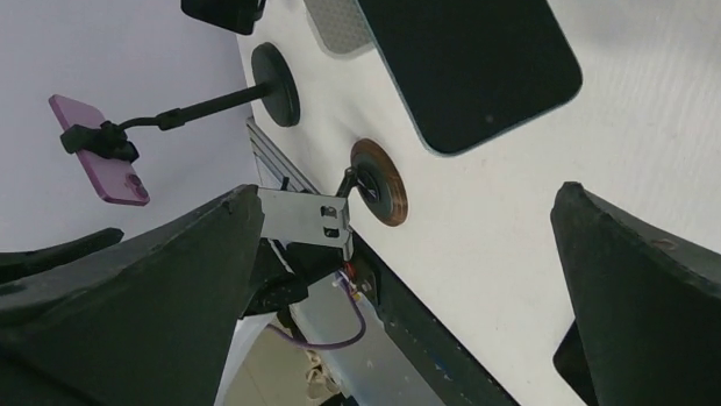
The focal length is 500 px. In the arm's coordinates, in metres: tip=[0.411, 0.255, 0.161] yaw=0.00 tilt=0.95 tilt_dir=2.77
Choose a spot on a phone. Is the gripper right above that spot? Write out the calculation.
Phone: pixel (470, 42)
Where the gripper would land: (669, 63)
Offset right in the image ≈ -0.046 m
Offset up in the image ≈ 0.015 m
Image right, in the arm's axes = (cos(yaw), sin(yaw)) = (cos(0.00), sin(0.00)) = (1.000, 0.000)
Image up, in the arm's axes = (-sin(yaw), cos(yaw)) = (0.000, 1.000)
Move = offset right × image right + offset up × image up = -0.046 × (1.000, 0.000) + 0.015 × (0.000, 1.000) = (-0.046, 0.015) m
Target = tip + move = (0.411, 0.255) + (-0.046, 0.015) = (0.365, 0.270) m
Length of the move = √((-0.046)² + 0.015²) = 0.048 m
Lined up (within 0.02 m)? 0.048 ≥ 0.02, so no
